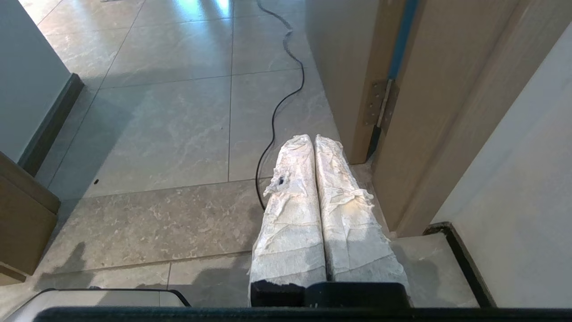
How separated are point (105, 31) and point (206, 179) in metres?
1.346

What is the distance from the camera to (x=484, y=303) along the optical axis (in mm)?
692

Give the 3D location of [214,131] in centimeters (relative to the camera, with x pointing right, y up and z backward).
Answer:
(-27.2, 11.3, -110.4)

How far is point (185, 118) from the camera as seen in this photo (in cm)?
115.6

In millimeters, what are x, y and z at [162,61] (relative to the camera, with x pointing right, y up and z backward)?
(-619, 495, -1443)

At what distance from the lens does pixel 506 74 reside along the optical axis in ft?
1.383

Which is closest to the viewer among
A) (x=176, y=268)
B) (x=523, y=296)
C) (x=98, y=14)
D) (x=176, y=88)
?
(x=523, y=296)

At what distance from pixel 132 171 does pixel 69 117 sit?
46.8cm

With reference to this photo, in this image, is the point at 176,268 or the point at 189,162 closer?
the point at 176,268

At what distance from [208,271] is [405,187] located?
54.6cm

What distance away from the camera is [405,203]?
2.303ft

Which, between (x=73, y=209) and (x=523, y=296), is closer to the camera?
(x=523, y=296)

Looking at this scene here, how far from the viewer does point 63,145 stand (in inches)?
42.47

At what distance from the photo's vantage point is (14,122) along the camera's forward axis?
953mm

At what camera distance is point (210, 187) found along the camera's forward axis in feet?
3.066

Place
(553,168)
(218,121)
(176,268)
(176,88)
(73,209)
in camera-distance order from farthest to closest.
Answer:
(176,88)
(218,121)
(73,209)
(176,268)
(553,168)

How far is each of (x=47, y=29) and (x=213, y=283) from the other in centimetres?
195.2

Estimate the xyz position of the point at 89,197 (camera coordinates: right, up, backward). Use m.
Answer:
(-0.632, -0.119, -0.923)

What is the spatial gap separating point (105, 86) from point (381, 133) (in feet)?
4.038

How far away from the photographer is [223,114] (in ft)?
3.824

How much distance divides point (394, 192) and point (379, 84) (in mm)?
278

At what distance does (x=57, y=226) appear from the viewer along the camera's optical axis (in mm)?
856

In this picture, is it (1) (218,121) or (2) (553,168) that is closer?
(2) (553,168)
